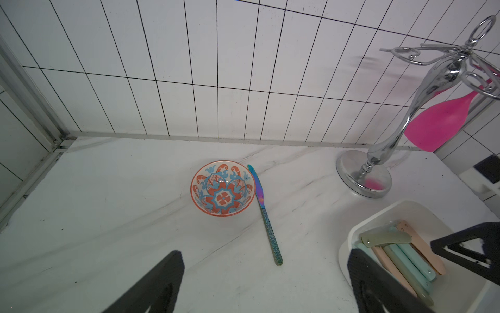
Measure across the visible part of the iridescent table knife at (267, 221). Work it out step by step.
Real span ≈ 21.2 cm
Edge pixels: (251, 166), (280, 265)
Span in the image = √((280 - 251)² + (265 - 166)²) = 103 px
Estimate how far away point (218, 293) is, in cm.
27.1
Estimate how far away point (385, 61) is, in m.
0.44
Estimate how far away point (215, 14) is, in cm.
33.2
